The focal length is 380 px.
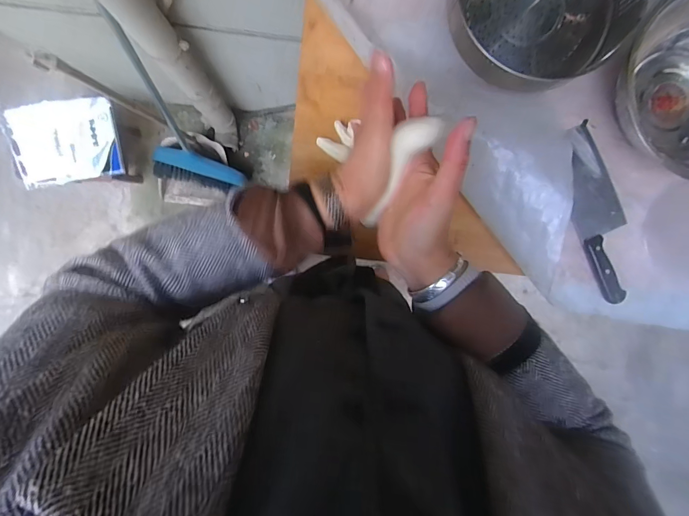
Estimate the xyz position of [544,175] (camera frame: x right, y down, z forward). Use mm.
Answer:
(276, -113, 518)

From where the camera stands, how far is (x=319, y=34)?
58.1 centimetres

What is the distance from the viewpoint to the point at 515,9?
1.689 feet

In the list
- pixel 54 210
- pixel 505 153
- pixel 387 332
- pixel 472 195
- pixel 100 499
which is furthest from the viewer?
pixel 54 210

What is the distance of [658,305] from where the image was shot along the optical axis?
0.678 metres

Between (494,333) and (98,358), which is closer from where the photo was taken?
(98,358)

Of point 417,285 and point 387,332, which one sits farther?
point 417,285

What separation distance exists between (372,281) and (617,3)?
1.623 ft

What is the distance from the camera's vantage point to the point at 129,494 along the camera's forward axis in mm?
150

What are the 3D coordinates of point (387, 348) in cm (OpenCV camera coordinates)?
(3.2, 6.7, 27.9)

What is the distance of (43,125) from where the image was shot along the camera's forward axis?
3.653ft

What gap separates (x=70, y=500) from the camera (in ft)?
0.467

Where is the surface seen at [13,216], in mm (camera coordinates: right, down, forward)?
(-1277, -160, 1453)

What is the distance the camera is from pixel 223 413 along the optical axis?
0.186m

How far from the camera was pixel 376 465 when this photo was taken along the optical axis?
0.192 metres

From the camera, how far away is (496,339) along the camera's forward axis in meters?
0.317

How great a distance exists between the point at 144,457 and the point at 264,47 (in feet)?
3.734

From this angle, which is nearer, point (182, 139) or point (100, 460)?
point (100, 460)

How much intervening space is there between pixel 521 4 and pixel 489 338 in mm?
477

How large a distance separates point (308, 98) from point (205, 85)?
0.596 metres

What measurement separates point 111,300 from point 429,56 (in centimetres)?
55.3

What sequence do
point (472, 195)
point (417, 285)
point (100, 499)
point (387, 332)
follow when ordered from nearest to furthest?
point (100, 499) < point (387, 332) < point (417, 285) < point (472, 195)
